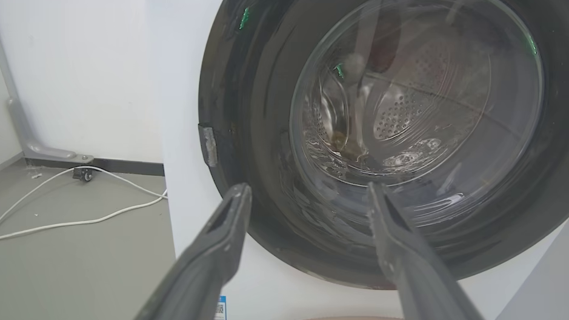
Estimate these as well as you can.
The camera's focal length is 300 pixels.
Input: Depth estimate for the point at x=208, y=155, please. Answer in inches.
Output: Approximately 13.5 inches.
Input: When you look at this picture and think about how far things are from the camera, which would you say is nearer, the point at x=5, y=279 or the point at x=71, y=57?
Output: The point at x=5, y=279.
Input: Need the camera-distance difference: the point at x=65, y=314 minus the point at x=568, y=203. Answer in inches.
Output: Approximately 11.9 inches.
Input: Which is the more distant of the point at x=316, y=280 and the point at x=219, y=140?
Output: The point at x=316, y=280.
Input: Length of the straight line joining the point at x=208, y=155 and the point at x=568, y=203 in inches?
Output: Approximately 18.2 inches.
